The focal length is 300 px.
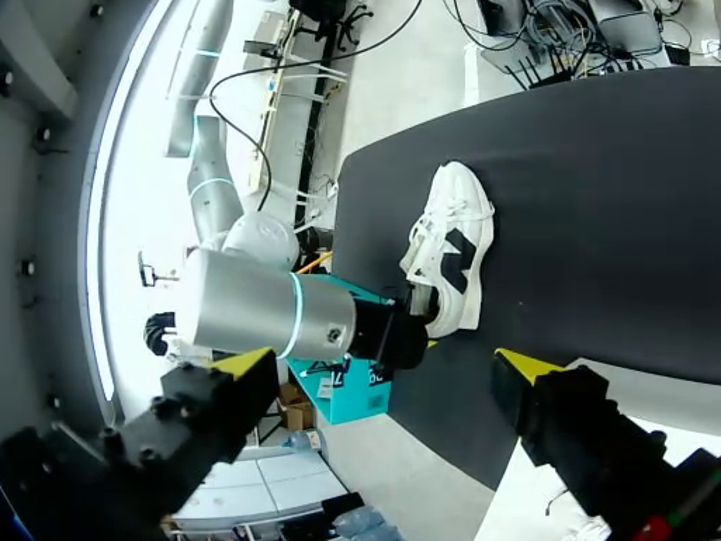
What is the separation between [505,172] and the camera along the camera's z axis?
0.420 metres

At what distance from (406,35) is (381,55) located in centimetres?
37.1

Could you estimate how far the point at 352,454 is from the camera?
2.452 metres

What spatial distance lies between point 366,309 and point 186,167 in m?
3.213

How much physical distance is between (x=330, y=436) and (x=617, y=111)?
3.364 metres

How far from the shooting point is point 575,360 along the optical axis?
1.017ft

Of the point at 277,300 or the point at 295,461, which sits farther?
the point at 295,461

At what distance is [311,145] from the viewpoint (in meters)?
3.429

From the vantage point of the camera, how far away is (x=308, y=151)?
3435mm

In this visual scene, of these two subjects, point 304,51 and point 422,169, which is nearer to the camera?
point 422,169

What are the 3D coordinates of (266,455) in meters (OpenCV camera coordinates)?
(-1.133, 2.187, 2.860)

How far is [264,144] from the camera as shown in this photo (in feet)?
8.262

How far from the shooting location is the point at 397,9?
1940 mm

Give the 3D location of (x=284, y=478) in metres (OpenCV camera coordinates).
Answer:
(-0.852, 2.250, 2.542)

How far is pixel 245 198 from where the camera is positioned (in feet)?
10.020

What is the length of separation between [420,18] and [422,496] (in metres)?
3.606

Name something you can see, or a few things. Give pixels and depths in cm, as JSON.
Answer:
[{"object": "shoe", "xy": [451, 243], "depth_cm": 42.7}]

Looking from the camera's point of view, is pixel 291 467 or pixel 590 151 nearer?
pixel 590 151
